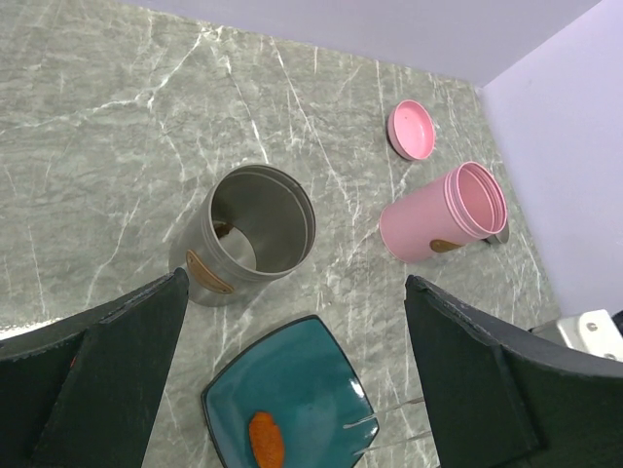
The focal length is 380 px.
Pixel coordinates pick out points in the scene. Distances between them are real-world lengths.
Between pixel (298, 23) and pixel (252, 44), how far is it? A rough figure will do. Roughly 0.09 m.
Estimate depth: pixel (274, 177). A rough figure will do. Roughly 0.37 m.
Work out how far pixel (408, 99) is from the camera's viewpoint. A rough figure will do. Roughly 0.78 m.
I want to know how far pixel (298, 23) is from the camera. A rough figure will do. Roughly 0.63 m.
Depth check: which is nearer the camera, pixel (334, 54) or pixel (481, 451)? Pixel (481, 451).
Camera distance of pixel (550, 179)? A rough figure will do. Roughly 0.87 m.
How far from the camera would you say pixel (252, 44) is? A rough figure will do. Roughly 0.60 m.
